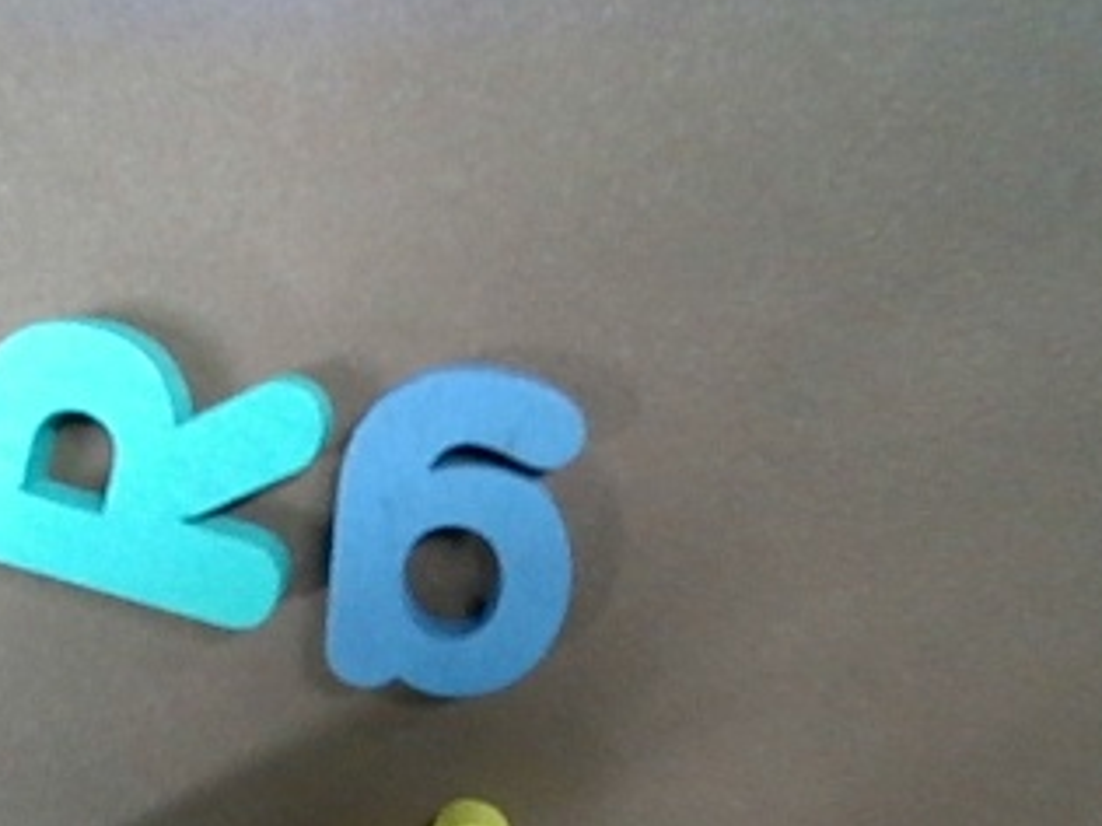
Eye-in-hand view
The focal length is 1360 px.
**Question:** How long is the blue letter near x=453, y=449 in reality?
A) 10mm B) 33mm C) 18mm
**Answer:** B) 33mm

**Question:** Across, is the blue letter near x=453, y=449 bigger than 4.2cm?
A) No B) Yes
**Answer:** A) No

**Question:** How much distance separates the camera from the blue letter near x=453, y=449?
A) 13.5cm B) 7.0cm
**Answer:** A) 13.5cm

